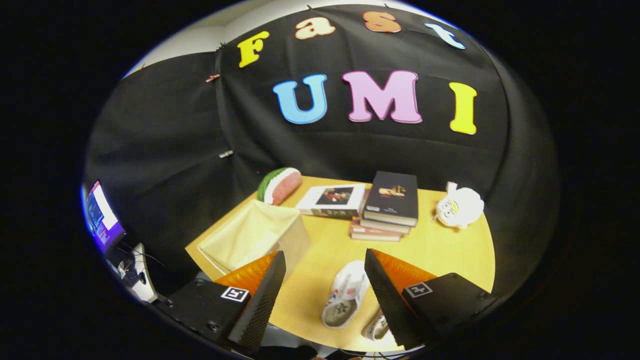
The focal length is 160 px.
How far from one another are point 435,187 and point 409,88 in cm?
58.2

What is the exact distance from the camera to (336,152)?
0.85 m

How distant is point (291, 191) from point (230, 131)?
0.80 m

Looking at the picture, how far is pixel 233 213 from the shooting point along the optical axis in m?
0.74

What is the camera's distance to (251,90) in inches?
31.60

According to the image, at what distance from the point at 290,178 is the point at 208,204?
689 millimetres

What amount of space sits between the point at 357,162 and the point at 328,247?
1.748 feet

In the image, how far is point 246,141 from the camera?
1.04 m

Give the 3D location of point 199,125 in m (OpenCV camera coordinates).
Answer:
(-0.891, -0.499, 0.842)

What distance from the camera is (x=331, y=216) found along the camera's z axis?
61.9cm

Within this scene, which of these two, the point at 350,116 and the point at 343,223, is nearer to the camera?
the point at 343,223

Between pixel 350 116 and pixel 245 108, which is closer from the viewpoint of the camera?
pixel 350 116

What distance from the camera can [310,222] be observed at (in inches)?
23.87

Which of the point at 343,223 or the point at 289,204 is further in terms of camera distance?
the point at 289,204

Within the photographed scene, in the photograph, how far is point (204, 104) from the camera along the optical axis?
833 mm

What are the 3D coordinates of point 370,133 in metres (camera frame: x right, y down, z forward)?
(0.222, -0.292, 0.725)

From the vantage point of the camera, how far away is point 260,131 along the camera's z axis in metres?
0.94
